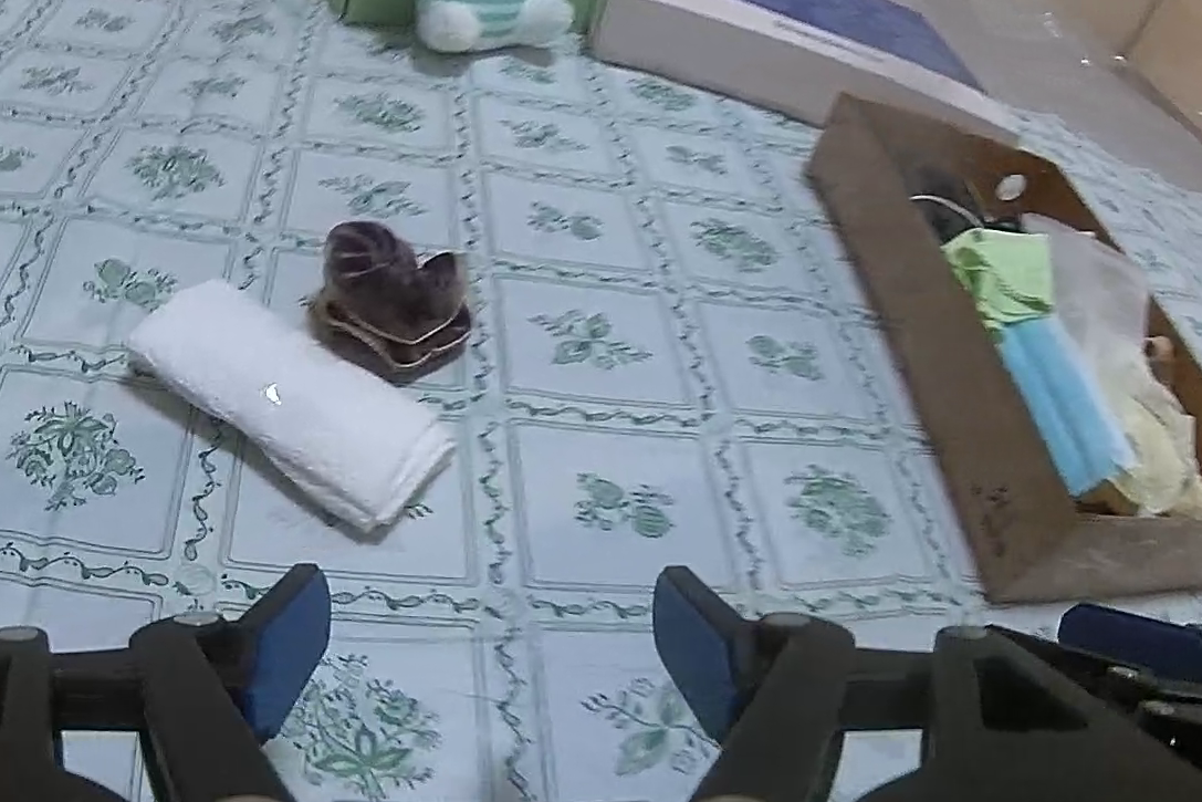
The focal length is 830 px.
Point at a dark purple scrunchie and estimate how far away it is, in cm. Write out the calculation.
Position in the image: (393, 321)
Endpoints: (322, 276), (469, 336)
Apparent size = sqrt((469 - 322)^2 + (336 - 276)^2) = 159 px
Physical size: about 6.3 cm
Depth = focal length * physical size / apparent size = 830 * 6.3 / 159 = 32.9 cm
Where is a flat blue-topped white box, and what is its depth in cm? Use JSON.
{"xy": [781, 10], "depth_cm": 58.4}
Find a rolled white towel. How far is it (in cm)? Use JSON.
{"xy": [293, 417], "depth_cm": 26.3}
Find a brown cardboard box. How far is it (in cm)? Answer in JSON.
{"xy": [937, 342], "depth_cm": 36.9}
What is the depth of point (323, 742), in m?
0.218
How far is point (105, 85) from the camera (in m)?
0.416
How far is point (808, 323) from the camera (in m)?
0.404
